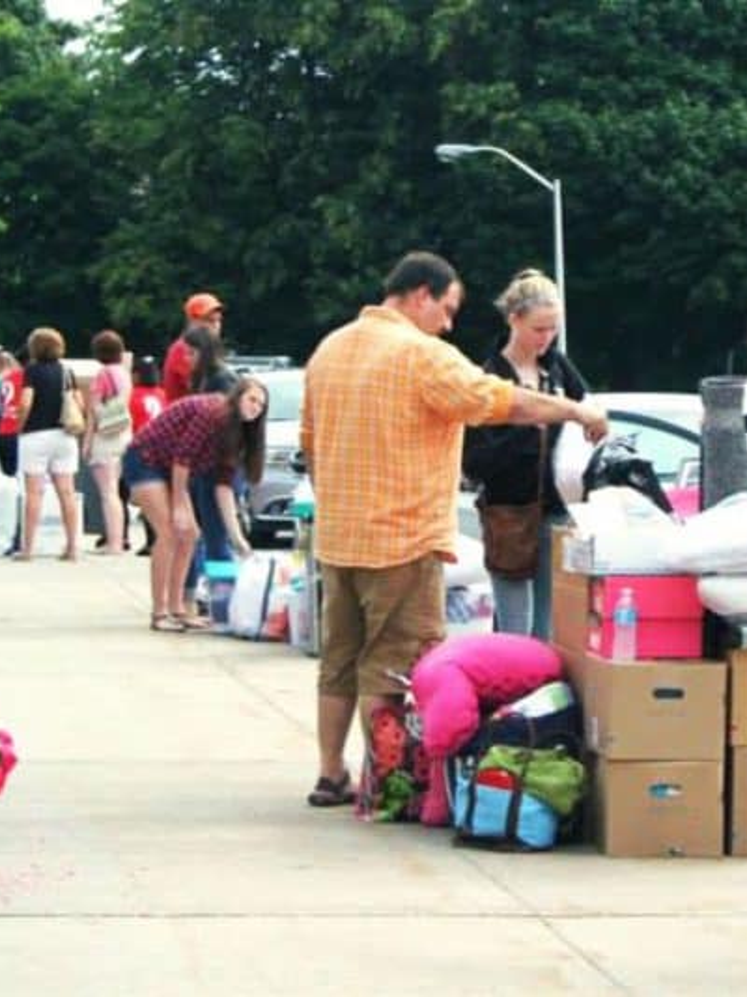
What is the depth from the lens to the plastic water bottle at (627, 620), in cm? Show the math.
Edges: (626, 587), (625, 662)
True size across the view ≈ 23.1 cm
Size in pixels = √((626 - 625)² + (662 - 587)²) = 75 px
Focal length ≈ 3060 px
Depth = focal length × true size / size in pixels = 3060 × 23.1 / 75 = 942.5 cm
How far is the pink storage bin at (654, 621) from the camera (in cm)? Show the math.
Edges: (591, 617), (704, 617)
True size across the view ≈ 35.2 cm
Size in pixels = 704 - 591 = 113 px
Depth = focal length × true size / size in pixels = 3060 × 35.2 / 113 = 953.2 cm
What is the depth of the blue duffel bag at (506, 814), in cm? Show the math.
Edges: (453, 819), (561, 819)
True size across the view ≈ 33.5 cm
Size in pixels = 561 - 453 = 108 px
Depth = focal length × true size / size in pixels = 3060 × 33.5 / 108 = 949.2 cm
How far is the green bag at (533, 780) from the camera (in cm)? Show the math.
Edges: (484, 751), (584, 792)
True size across the view ≈ 33.6 cm
Size in pixels = √((584 - 484)² + (792 - 751)²) = 108 px
Depth = focal length × true size / size in pixels = 3060 × 33.6 / 108 = 952.0 cm
